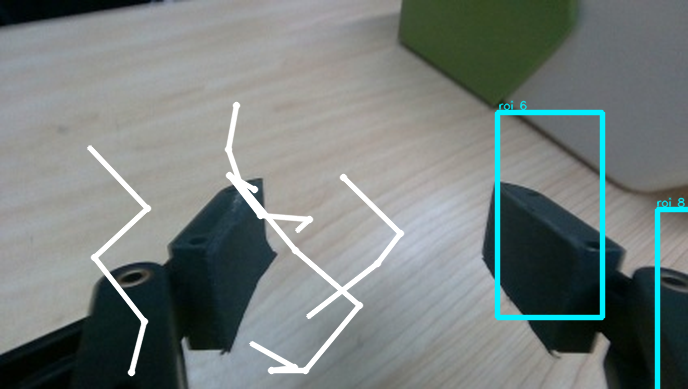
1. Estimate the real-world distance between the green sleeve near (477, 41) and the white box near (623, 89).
About 93 mm.
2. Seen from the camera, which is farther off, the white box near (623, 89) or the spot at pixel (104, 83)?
The spot at pixel (104, 83).
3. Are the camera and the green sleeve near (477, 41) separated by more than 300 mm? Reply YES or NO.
NO.
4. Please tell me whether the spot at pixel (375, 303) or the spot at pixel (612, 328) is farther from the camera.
The spot at pixel (375, 303).
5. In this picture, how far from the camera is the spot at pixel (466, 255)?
About 166 mm.
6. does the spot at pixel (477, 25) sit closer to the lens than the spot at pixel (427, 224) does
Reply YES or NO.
NO.
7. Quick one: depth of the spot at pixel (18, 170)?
About 202 mm.
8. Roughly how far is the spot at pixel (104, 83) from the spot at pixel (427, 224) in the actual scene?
About 262 mm.
